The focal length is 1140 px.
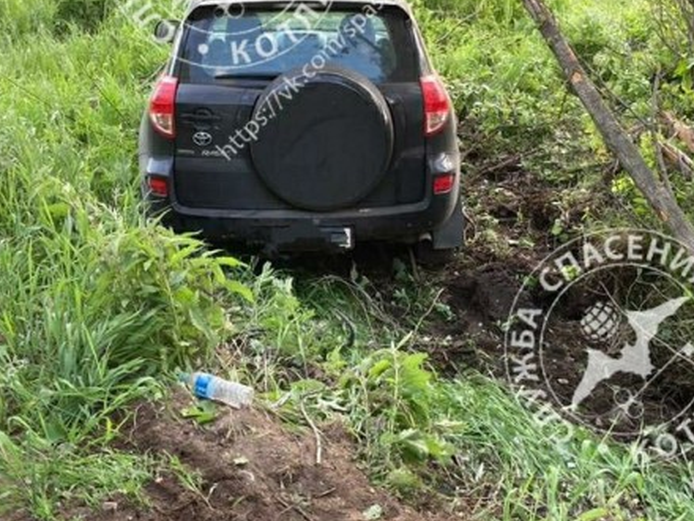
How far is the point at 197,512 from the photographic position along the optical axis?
10.8 feet

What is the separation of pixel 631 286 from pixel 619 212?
601 mm

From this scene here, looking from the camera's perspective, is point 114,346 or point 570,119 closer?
point 114,346

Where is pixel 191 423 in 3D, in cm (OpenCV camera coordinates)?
(-49, 52, 364)

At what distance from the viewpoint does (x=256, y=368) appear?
13.6 ft

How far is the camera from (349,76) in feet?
15.5

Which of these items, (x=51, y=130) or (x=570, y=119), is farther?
(x=570, y=119)

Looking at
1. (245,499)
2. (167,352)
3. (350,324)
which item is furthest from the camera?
(350,324)

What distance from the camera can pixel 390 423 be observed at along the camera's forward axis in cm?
381

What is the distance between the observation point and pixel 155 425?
143 inches

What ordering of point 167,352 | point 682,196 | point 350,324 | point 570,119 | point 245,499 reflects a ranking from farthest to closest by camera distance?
1. point 570,119
2. point 682,196
3. point 350,324
4. point 167,352
5. point 245,499

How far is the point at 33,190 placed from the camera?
16.2 feet

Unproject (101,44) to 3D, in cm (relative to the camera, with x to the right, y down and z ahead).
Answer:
(-179, -158, 839)

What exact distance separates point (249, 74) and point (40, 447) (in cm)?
204

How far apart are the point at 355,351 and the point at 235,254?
3.36 feet

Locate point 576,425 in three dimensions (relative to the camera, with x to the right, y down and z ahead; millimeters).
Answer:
(917, 657, 4550)

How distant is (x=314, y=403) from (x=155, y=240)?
0.82 meters

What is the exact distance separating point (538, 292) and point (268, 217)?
58.8 inches

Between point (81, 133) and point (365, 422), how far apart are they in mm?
3416

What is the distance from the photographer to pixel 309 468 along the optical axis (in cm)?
347

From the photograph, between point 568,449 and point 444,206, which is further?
point 444,206

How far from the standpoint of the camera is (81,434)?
3.61 meters

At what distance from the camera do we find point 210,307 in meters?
4.10
